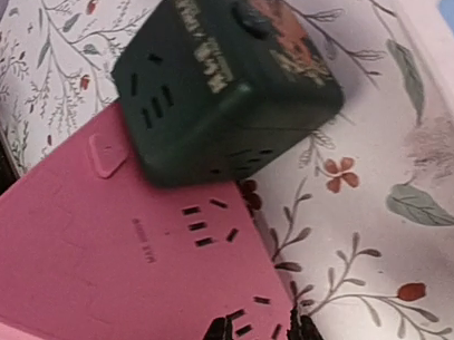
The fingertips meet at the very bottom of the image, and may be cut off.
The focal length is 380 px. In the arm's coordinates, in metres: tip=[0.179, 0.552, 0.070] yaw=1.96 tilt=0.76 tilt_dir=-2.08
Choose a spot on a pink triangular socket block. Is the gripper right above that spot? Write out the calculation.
Pink triangular socket block: at (96, 270)
Where the gripper would land: (261, 331)
Error right in the image ≈ -0.045 m
Error up in the image ≈ 0.015 m
Image right, in the arm's axes = (cos(yaw), sin(yaw)) = (cos(1.96), sin(1.96)) = (-0.379, 0.925)
Image up, in the arm's axes = (-sin(yaw), cos(yaw)) = (-0.925, -0.379)
Move = error right * image right + error up * image up = -0.045 * (-0.379, 0.925) + 0.015 * (-0.925, -0.379) = (0.003, -0.047) m
Goal = tip + move = (0.179, 0.552) + (0.003, -0.047) = (0.182, 0.505) m
Distance to move = sqrt(0.003^2 + (-0.047)^2) = 0.047 m
Lined up (within 0.02 m)? 0.047 >= 0.02, so no
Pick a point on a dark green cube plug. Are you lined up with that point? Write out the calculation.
Dark green cube plug: at (223, 78)
Where the gripper would land: (261, 331)
Error right in the image ≈ -0.006 m
Error up in the image ≈ 0.069 m
Image right, in the arm's axes = (cos(yaw), sin(yaw)) = (cos(1.96), sin(1.96)) = (-0.379, 0.925)
Image up, in the arm's axes = (-sin(yaw), cos(yaw)) = (-0.925, -0.379)
Move = error right * image right + error up * image up = -0.006 * (-0.379, 0.925) + 0.069 * (-0.925, -0.379) = (-0.062, -0.032) m
Goal = tip + move = (0.179, 0.552) + (-0.062, -0.032) = (0.117, 0.520) m
Distance to move = sqrt((-0.062)^2 + (-0.032)^2) = 0.070 m
Lined up (within 0.02 m)? 0.070 >= 0.02, so no
